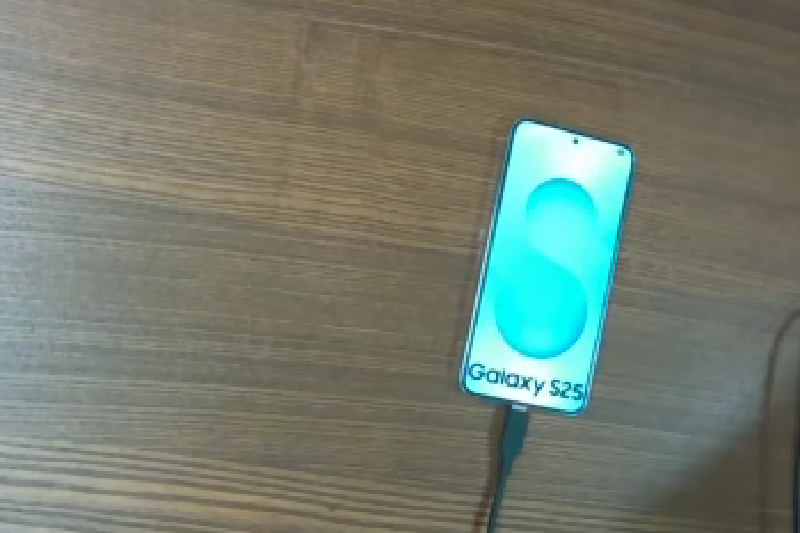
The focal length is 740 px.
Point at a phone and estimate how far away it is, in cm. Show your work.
Location: (542, 298)
Opposite edges: (522, 402), (575, 133)
Size in pixels = √((575 − 522)² + (402 − 133)²) = 274 px
Real size ≈ 14.4 cm
Distance = focal length × real size / size in pixels = 740 × 14.4 / 274 = 38.9 cm
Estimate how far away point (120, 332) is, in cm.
35.6
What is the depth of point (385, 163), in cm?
37.7
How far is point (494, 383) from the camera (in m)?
0.390
